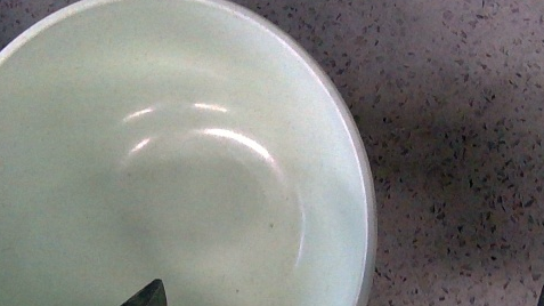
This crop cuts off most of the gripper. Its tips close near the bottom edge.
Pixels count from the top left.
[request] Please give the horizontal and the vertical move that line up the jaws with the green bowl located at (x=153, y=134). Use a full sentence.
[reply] For a straight-on approach to the green bowl, shift the end effector 2.6 inches left and 0.0 inches up.
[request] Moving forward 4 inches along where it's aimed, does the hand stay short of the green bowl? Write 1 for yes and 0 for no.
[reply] 0
